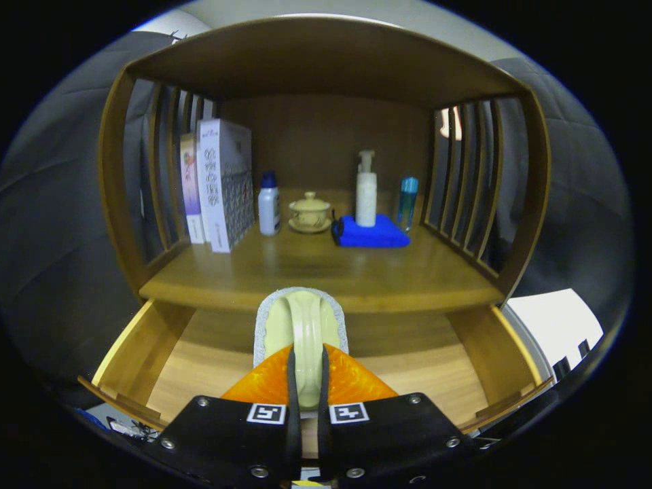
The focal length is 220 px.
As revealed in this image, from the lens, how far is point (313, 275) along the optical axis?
0.976 ft

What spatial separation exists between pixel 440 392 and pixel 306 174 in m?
0.55

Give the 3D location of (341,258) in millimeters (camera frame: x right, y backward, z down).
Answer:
(24, -346, 25)

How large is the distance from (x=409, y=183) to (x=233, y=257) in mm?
364

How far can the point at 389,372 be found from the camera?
0.827 feet

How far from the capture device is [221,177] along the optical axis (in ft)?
0.95

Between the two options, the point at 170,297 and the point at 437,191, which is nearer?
the point at 170,297

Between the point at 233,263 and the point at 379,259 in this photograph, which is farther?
the point at 379,259

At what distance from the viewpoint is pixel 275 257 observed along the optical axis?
33.9cm

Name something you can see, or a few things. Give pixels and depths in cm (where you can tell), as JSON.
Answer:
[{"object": "open wooden drawer", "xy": [410, 367], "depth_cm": 25.8}, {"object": "folded blue cloth", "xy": [370, 232], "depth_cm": 40.6}, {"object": "lidded cup", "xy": [310, 212], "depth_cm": 41.0}, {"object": "brown wooden bench", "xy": [341, 278], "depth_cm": 29.3}, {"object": "white bottle", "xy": [269, 203], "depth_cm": 38.7}, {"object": "pale-handled scrub brush", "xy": [301, 327]}]

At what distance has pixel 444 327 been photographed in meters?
0.33

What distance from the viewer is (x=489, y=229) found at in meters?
0.30

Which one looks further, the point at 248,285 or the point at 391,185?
the point at 391,185

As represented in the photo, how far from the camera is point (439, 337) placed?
1.020ft

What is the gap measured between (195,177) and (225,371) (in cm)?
35.7

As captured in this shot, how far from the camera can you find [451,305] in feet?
0.78

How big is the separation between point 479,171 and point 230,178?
1.390 ft

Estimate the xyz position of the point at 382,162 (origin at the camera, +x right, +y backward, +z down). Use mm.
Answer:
(136, -485, -222)
